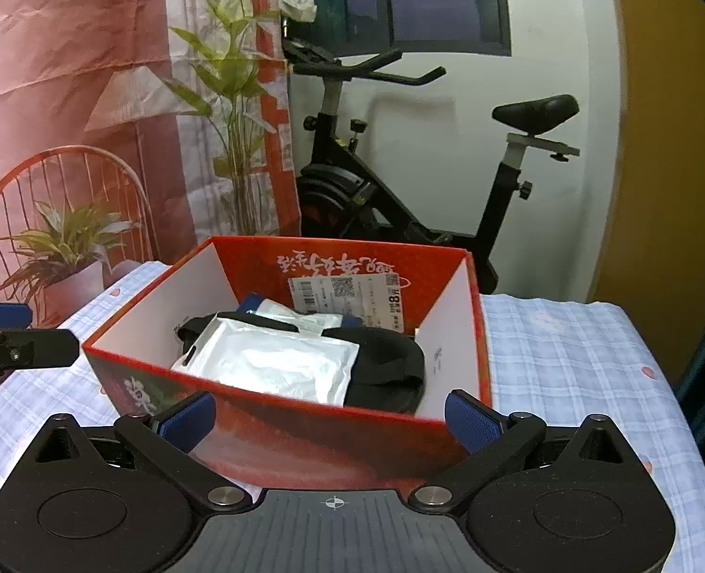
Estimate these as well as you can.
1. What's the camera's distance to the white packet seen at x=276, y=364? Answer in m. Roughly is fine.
approximately 0.28 m
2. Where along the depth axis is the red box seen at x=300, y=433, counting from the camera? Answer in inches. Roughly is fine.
approximately 8 in
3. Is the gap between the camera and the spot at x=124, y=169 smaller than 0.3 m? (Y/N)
N
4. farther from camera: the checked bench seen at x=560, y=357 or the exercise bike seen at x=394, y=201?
the exercise bike
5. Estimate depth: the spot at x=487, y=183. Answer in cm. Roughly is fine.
approximately 116 cm
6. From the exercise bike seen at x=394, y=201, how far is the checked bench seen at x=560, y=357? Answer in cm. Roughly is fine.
approximately 78 cm
